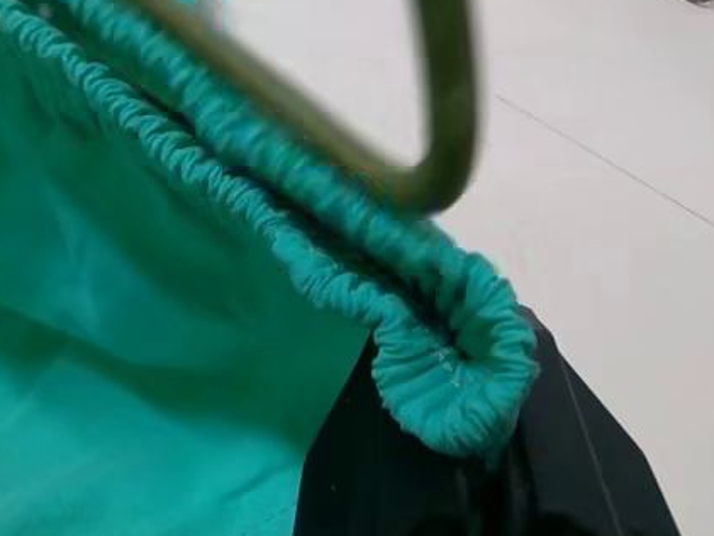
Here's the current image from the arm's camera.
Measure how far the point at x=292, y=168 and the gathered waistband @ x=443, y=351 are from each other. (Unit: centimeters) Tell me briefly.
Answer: Roughly 2.4 cm in a straight line.
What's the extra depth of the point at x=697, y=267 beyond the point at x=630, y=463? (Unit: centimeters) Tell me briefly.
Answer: Close to 19.5 cm.
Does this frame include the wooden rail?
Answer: Nope
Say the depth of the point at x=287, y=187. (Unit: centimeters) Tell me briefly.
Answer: The camera is 6.9 cm from the point at x=287, y=187.
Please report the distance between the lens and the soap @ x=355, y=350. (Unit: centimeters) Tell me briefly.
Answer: I don't see the soap anywhere in the frame.
